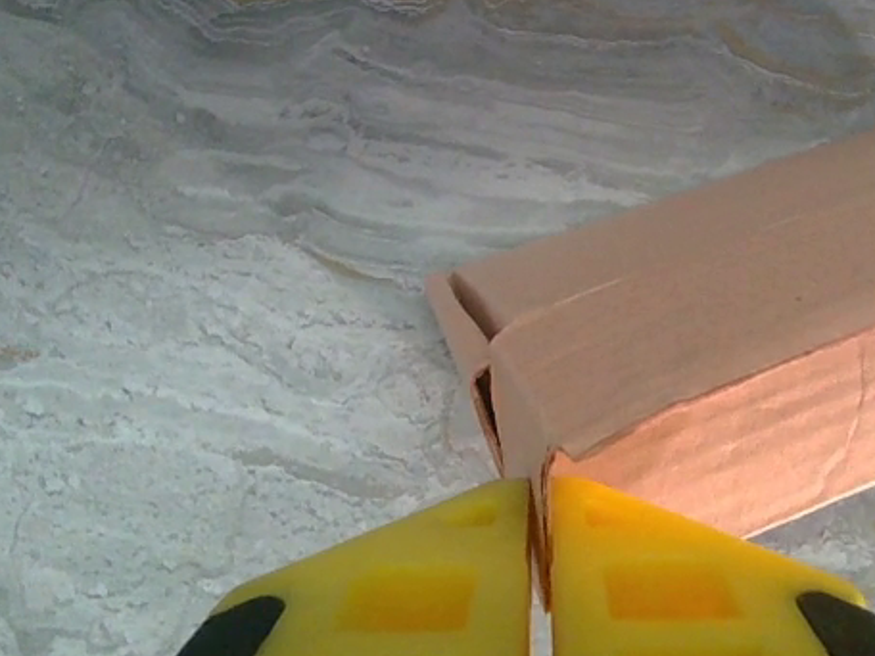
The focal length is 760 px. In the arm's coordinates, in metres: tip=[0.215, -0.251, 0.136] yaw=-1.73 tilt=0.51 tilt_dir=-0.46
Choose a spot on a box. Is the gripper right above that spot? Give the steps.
Box: pixel (804, 294)
Spot straight below the gripper: (465, 379)
Offset right in the image ≈ 0.042 m
Offset up in the image ≈ 0.027 m
Image right, in the arm's axes = (cos(yaw), sin(yaw)) = (cos(-1.73), sin(-1.73)) = (-0.159, -0.987)
Image up, in the arm's axes = (-sin(yaw), cos(yaw)) = (0.987, -0.159)
Move = offset right × image right + offset up × image up = 0.042 × (-0.159, -0.987) + 0.027 × (0.987, -0.159) = (0.020, -0.046) m
New position = tip + move = (0.215, -0.251) + (0.020, -0.046) = (0.235, -0.297) m
Length of the move = √(0.020² + (-0.046)²) = 0.050 m
Lined up (within 0.02 m)? 0.050 ≥ 0.02, so no
